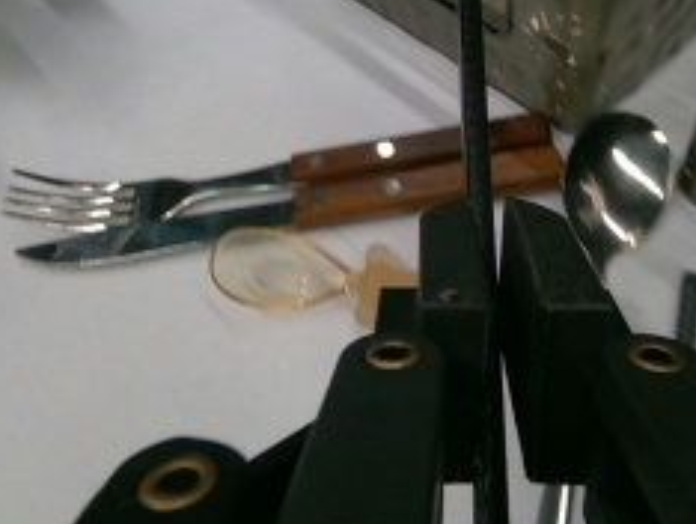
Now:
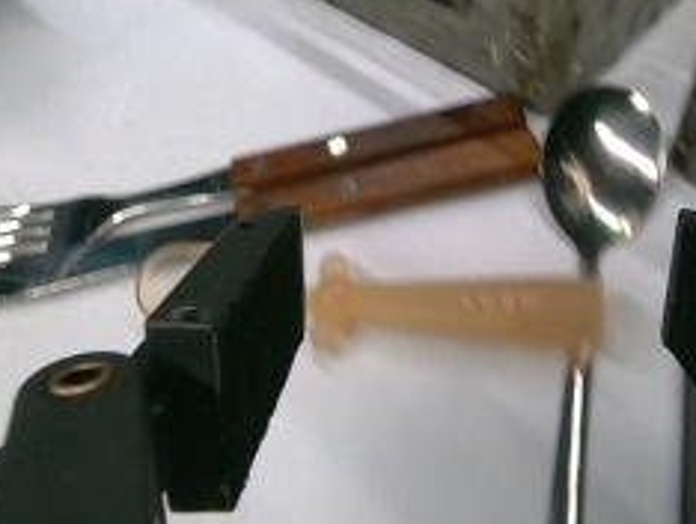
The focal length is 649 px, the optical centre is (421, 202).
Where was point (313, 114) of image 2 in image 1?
[362, 117]
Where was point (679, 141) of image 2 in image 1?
[685, 167]
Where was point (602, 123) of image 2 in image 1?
[618, 148]
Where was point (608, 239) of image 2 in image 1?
[616, 249]
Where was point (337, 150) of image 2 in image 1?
[385, 153]
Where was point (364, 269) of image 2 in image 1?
[402, 259]
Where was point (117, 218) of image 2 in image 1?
[188, 200]
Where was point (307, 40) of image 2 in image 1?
[360, 49]
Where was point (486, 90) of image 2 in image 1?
[519, 107]
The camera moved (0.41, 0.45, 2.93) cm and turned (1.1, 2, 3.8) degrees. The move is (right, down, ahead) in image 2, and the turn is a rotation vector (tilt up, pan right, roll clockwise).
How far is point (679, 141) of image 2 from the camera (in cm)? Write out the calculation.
Same point in image 1: (685, 167)
Lens distortion: small
Without the rotation = (685, 167) rotated by (-1.1, -2, -3.8) degrees = (656, 163)
Shift in x = 656 - 679 = -23 px
Pixels from centre = 656 - 421 = 235 px
Depth = (focal length * move right - pixels from centre * move ahead) / shift = (649 * 0.41 - 235 * 2.93) / (-23) = (266.09 - 688.55) / (-23) = -422.46 / (-23) = 18.4 cm
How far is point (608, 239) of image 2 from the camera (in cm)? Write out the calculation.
Same point in image 1: (616, 249)
Lens distortion: small
Without the rotation = (616, 249) rotated by (-1.1, -2, -3.8) degrees = (595, 249)
Shift in x = 595 - 608 = -13 px
Pixels from centre = 595 - 421 = 174 px
Depth = (focal length * move right - pixels from centre * move ahead) / shift = (649 * 0.41 - 174 * 2.93) / (-13) = (266.09 - 509.82) / (-13) = -243.73 / (-13) = 18.7 cm
